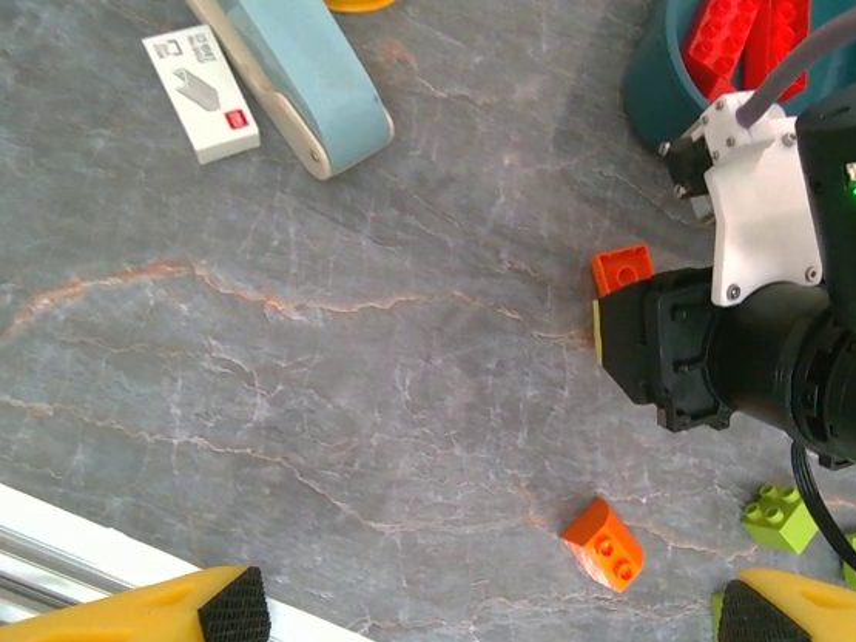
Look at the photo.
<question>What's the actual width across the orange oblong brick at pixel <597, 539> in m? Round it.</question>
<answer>0.04 m</answer>
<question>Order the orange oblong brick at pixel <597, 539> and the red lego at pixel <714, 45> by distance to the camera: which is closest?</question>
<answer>the orange oblong brick</answer>
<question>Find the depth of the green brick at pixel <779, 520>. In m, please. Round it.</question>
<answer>0.33 m</answer>
